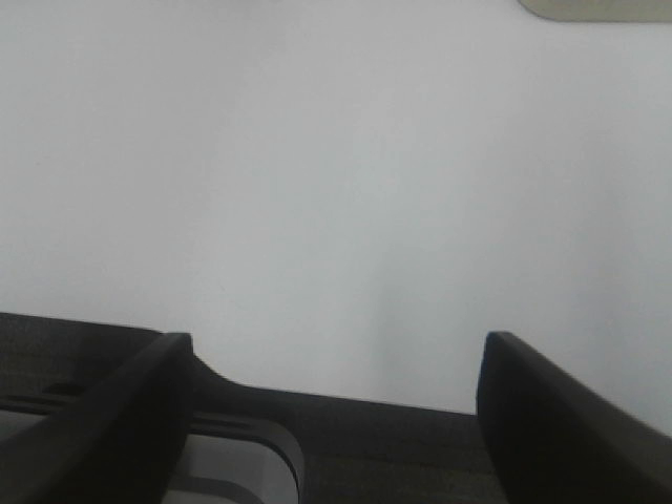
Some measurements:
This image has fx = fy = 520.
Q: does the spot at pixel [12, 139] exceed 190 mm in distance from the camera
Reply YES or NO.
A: YES
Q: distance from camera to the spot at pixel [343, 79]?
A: 298 mm
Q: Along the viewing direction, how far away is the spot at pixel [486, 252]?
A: 284 mm
